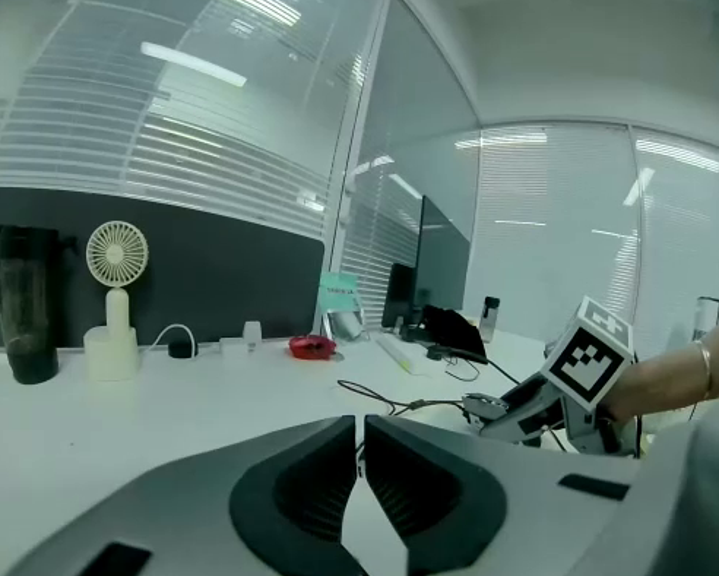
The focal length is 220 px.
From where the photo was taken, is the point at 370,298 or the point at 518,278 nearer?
the point at 370,298

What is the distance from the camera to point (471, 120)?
1.385m

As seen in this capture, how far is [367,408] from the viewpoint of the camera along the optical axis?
28.3cm

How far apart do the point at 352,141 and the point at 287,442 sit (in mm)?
714

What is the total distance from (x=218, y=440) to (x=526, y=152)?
213.3 centimetres

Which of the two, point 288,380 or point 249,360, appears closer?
point 288,380

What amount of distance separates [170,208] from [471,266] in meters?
1.686

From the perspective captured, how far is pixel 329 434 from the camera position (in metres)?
0.077

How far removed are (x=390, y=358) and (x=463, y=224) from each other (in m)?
1.245

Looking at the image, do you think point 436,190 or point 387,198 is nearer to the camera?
point 387,198

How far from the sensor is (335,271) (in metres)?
0.607

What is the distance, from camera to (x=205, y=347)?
0.353m

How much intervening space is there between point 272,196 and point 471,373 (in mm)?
627

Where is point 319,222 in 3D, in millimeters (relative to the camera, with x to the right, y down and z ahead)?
(-107, -176, 582)

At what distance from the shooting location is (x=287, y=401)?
0.266 metres

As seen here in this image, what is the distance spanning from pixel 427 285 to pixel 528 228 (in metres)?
1.158

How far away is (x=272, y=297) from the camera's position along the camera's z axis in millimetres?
448

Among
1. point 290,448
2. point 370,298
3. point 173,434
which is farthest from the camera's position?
point 370,298

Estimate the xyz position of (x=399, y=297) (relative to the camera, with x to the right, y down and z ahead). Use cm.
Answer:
(15.0, 3.4, 81.4)

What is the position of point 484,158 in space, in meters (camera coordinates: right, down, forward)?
(0.981, -1.044, 1.513)

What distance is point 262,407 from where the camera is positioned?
24.2cm

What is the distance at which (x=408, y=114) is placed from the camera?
0.799 meters

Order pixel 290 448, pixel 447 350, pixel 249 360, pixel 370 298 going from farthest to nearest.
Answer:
pixel 370 298
pixel 447 350
pixel 249 360
pixel 290 448
